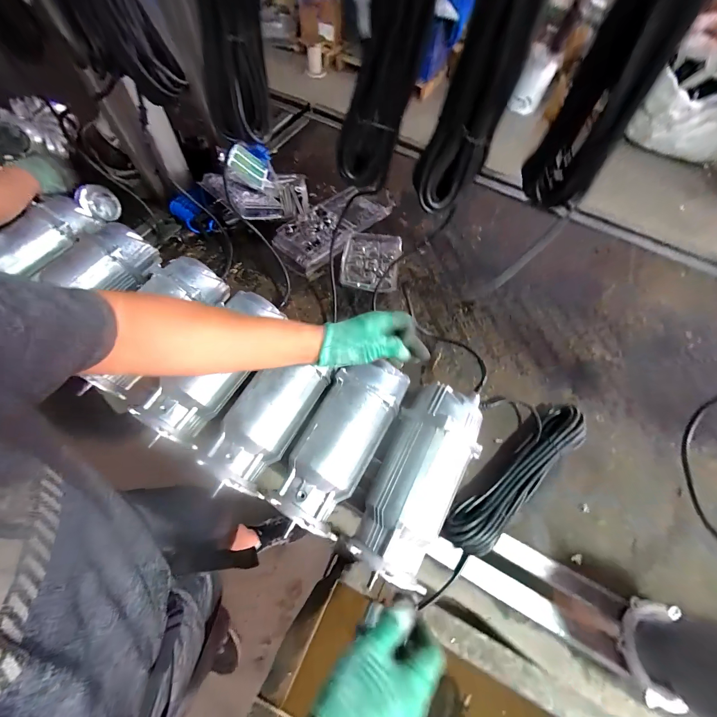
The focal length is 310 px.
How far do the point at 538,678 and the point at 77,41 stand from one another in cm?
127.5

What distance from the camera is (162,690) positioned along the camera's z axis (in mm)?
325

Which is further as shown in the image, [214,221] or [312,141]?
[312,141]

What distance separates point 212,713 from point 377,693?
4.042 feet

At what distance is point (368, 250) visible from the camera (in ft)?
2.637

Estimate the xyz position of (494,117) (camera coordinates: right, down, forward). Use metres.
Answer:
(0.144, -0.255, 0.323)

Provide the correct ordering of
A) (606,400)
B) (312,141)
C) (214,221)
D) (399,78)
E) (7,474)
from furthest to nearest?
(312,141) > (214,221) > (606,400) > (399,78) > (7,474)

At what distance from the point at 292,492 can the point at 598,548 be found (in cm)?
55.2

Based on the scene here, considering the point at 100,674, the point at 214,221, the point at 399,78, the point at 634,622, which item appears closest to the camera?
the point at 100,674

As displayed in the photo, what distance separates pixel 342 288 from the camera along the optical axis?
79.5 centimetres

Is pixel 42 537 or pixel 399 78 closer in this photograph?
pixel 42 537

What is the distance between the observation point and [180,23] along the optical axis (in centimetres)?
68.5

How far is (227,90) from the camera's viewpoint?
1.532 feet

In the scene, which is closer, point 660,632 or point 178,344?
point 178,344

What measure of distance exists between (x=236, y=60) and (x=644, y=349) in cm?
102.3

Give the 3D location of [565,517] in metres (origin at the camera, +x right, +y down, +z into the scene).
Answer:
(0.390, 0.300, 0.575)

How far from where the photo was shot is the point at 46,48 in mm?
573

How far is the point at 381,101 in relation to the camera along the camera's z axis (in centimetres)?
34.4

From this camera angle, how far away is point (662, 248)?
35.79 inches

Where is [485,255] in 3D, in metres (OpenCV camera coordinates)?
(0.382, -0.309, 0.923)

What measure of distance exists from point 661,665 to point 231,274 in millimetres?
1055

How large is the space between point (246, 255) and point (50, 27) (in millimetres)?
480

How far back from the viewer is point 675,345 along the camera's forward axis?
76.9 cm
